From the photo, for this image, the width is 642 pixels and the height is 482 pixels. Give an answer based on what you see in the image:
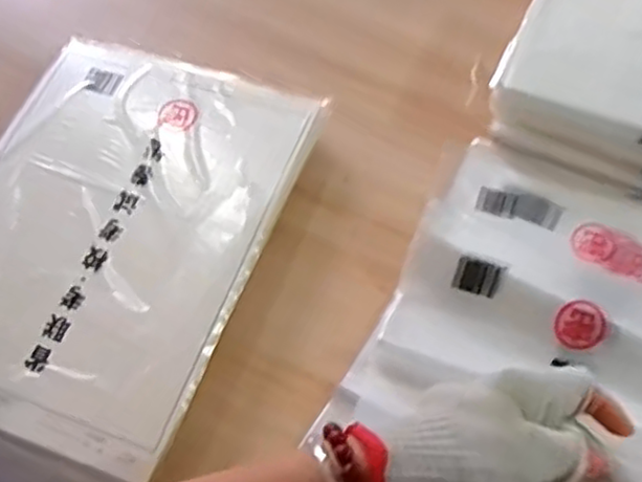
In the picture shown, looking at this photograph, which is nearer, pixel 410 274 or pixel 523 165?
pixel 410 274

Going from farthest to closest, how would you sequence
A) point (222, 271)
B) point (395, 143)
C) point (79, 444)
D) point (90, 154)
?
point (395, 143) → point (90, 154) → point (222, 271) → point (79, 444)

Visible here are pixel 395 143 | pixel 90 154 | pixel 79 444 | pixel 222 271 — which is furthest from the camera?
pixel 395 143

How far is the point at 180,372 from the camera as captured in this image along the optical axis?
545 millimetres

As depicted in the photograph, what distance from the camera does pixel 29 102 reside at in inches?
27.36

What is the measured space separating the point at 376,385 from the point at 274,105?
28.2cm

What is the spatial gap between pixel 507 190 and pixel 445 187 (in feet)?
0.18

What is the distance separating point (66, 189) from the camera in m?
0.63

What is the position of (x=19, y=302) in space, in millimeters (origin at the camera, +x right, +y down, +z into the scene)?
(-248, 49, 572)

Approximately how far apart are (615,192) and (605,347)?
0.526ft

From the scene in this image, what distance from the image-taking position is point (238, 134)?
2.195 feet

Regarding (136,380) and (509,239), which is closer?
(136,380)

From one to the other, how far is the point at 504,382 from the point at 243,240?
0.29m

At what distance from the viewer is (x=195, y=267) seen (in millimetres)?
593

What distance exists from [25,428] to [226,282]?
0.638 ft

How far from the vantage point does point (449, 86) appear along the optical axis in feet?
2.49

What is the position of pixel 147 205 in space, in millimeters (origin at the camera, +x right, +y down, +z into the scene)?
(-153, -31, 630)

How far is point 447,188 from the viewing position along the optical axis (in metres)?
0.70

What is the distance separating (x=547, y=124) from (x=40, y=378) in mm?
493

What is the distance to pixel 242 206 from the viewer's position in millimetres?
633

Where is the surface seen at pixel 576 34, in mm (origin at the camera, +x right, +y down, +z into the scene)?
(224, -182, 698)

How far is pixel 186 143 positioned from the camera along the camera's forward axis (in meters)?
0.67

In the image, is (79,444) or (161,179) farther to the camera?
(161,179)
